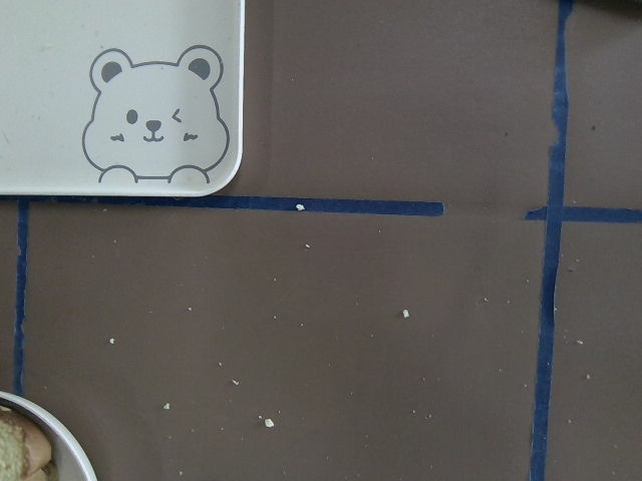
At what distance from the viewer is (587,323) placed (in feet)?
1.015

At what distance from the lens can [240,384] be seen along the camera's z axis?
0.345 metres

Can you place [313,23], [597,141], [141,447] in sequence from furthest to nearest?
[141,447], [313,23], [597,141]

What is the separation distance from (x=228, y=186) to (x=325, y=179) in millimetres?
73

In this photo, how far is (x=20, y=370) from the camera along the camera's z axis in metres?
0.371

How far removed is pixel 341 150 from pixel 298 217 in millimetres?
57

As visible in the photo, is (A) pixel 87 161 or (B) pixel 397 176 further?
(A) pixel 87 161

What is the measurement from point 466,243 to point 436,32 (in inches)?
5.80

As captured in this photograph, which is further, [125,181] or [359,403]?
[125,181]

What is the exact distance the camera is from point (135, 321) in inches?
14.03

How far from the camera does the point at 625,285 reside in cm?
30.6

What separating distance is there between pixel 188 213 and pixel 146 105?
0.088 metres

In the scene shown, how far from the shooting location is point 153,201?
353 mm

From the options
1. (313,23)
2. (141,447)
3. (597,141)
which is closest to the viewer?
(597,141)

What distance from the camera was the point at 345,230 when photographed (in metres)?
0.332

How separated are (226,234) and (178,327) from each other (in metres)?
0.080

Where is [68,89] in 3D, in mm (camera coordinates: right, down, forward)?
(-197, -116, 360)

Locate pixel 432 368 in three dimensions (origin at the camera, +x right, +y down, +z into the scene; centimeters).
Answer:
(7.7, 9.0, 32.4)

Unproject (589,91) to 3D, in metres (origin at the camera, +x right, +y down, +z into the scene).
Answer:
(0.177, -0.098, 0.307)

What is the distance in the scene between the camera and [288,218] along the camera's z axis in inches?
13.30

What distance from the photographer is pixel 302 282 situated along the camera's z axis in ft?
1.105

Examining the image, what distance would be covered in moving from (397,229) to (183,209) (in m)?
0.160
